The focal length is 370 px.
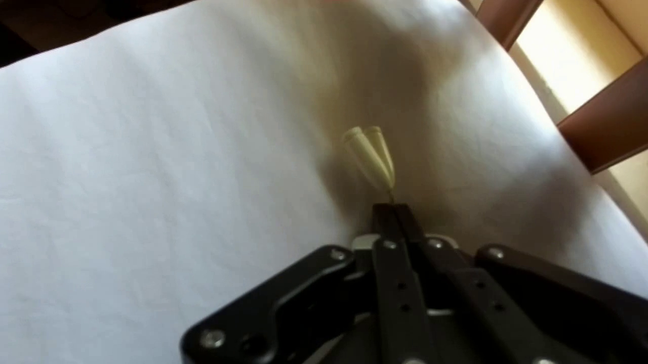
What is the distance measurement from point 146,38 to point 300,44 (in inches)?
3.35

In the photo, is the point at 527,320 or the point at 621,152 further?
the point at 621,152

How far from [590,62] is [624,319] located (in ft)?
0.867

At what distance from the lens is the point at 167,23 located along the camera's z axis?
20.6 cm

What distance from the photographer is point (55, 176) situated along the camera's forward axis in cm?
18.0

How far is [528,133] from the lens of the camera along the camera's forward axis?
0.177 m

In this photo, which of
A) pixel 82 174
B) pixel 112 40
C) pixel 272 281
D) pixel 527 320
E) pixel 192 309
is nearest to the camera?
pixel 527 320

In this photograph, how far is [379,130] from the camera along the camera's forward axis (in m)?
0.176

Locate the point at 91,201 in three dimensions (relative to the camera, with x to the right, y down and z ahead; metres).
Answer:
(-0.111, 0.008, 0.175)

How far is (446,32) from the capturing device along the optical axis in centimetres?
19.7

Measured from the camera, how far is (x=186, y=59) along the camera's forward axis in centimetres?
19.7

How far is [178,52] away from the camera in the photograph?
199 millimetres

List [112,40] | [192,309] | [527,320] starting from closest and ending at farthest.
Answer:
[527,320]
[192,309]
[112,40]

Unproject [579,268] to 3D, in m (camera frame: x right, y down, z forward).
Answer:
(0.108, 0.036, 0.158)

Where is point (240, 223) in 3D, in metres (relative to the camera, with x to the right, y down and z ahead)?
(-0.039, 0.018, 0.169)

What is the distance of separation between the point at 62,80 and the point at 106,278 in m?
0.111

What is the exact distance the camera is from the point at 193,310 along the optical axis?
0.520 ft

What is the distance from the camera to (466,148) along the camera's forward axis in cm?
17.3

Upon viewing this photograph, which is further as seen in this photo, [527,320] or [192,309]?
[192,309]

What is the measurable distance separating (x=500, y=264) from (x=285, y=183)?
9.6 centimetres

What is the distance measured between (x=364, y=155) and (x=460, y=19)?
101 mm

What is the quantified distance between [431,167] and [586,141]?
9.5 centimetres
